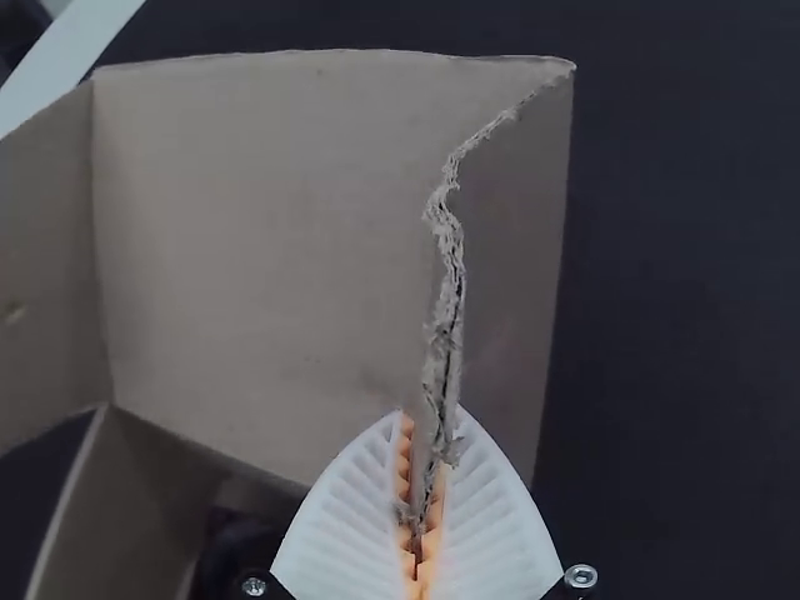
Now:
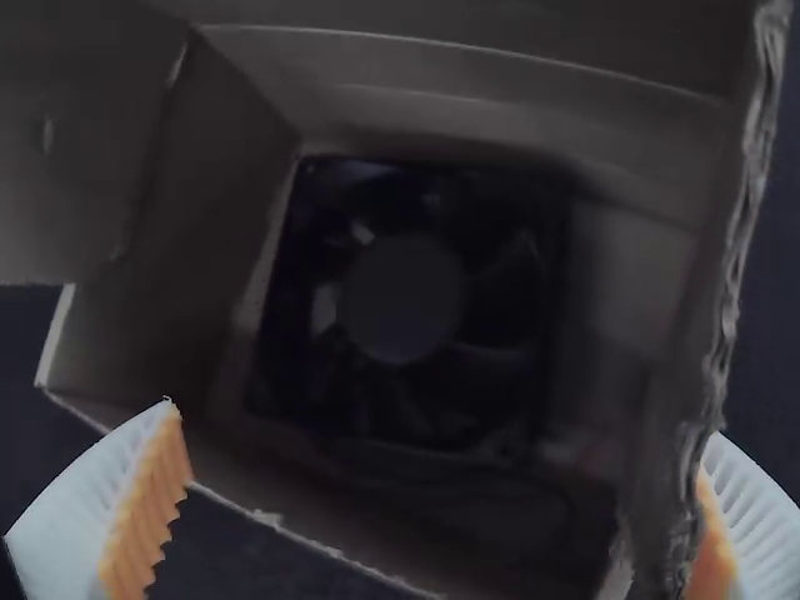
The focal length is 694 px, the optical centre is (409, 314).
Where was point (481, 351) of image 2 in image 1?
out of view
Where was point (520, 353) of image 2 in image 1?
out of view
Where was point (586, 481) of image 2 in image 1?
out of view
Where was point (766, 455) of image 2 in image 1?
out of view
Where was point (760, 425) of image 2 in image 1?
out of view
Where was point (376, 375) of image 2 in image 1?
out of view
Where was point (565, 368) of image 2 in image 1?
out of view
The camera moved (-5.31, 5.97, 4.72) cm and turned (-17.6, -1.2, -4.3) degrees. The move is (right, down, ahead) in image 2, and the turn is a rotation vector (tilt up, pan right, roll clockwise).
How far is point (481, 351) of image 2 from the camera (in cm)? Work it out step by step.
In image 1: out of view, so can't triangulate
Estimated depth ≈ 21.6 cm
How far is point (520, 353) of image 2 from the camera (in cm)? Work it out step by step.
In image 1: out of view, so can't triangulate
Estimated depth ≈ 21.4 cm
